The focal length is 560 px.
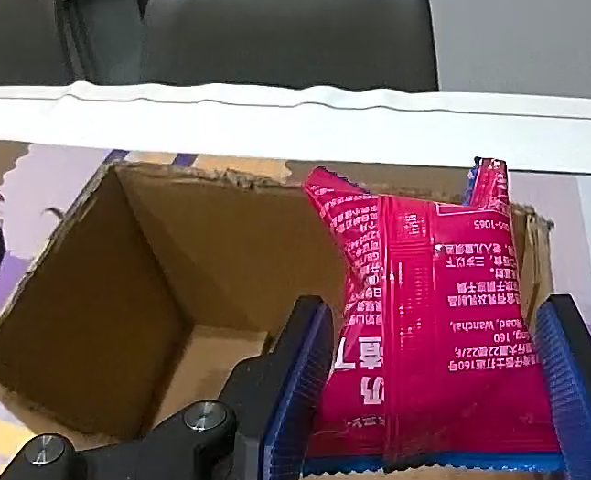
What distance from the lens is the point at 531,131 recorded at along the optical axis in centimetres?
51.9

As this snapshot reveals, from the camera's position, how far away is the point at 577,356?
8.3cm

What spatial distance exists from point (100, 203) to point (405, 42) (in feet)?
1.41

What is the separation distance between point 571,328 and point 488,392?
19 mm

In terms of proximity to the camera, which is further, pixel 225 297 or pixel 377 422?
pixel 225 297

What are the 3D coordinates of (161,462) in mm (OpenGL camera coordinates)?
(-19, -30, -72)

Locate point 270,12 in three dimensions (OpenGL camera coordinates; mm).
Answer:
(-38, 267, -636)

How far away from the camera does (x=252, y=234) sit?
0.31 metres

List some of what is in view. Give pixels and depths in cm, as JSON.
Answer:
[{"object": "open cardboard box", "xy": [78, 324], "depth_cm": 29.3}, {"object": "bright pink snack bag", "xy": [435, 314], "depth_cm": 10.1}]

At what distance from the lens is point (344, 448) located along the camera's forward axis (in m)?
0.10

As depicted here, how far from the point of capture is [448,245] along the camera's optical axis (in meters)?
0.11

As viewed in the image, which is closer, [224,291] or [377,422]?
[377,422]

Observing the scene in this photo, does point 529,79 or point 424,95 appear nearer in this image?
point 424,95

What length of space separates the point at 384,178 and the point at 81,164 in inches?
13.17

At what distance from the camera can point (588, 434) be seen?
7.0cm

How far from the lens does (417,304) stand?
0.10 meters

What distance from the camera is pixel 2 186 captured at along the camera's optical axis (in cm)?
59.1

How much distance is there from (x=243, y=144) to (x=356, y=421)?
1.624 feet
